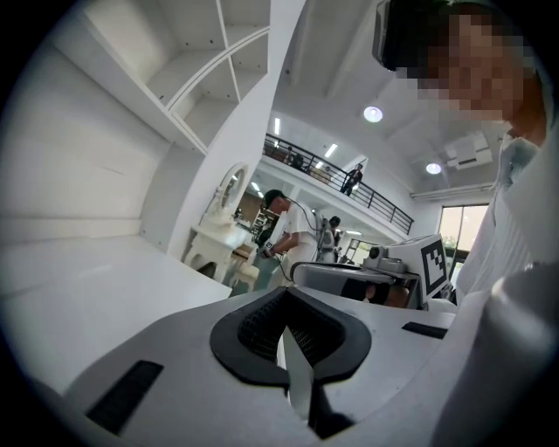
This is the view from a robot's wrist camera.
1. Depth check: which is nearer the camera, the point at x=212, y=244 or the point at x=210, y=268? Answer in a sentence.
Of the two, the point at x=212, y=244 and the point at x=210, y=268, the one nearest the camera is the point at x=212, y=244.
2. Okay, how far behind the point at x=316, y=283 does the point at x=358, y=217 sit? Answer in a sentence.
Along the depth axis, the point at x=358, y=217 lies beyond the point at x=316, y=283 by 3.89 m.
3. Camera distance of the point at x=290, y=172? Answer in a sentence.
The picture puts the point at x=290, y=172 at a depth of 3.84 m.
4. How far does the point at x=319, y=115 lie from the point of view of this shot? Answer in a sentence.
The z-distance from the camera to the point at x=319, y=115 is 3.71 m.
